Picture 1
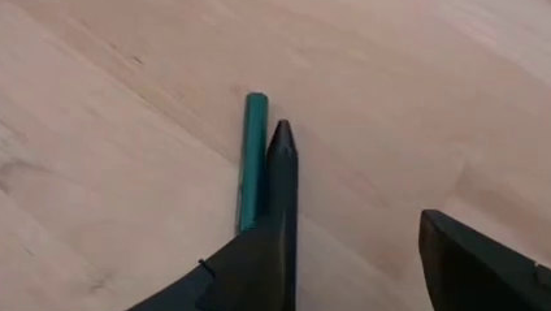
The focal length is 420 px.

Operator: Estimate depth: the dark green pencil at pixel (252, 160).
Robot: roughly 128 millimetres
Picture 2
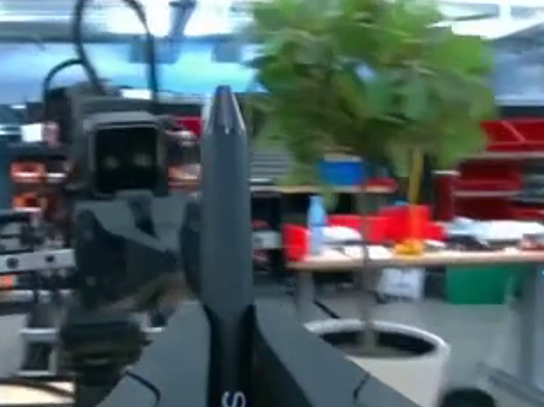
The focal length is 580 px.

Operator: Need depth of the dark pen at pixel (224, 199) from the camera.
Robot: roughly 104 millimetres
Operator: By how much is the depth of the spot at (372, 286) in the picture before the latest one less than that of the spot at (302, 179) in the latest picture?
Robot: 456 millimetres
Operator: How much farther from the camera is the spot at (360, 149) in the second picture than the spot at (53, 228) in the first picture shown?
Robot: 414 millimetres
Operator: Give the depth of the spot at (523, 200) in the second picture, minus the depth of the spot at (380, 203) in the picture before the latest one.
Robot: 4131 millimetres
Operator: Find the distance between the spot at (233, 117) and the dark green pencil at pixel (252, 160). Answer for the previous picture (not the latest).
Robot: roughly 18 millimetres
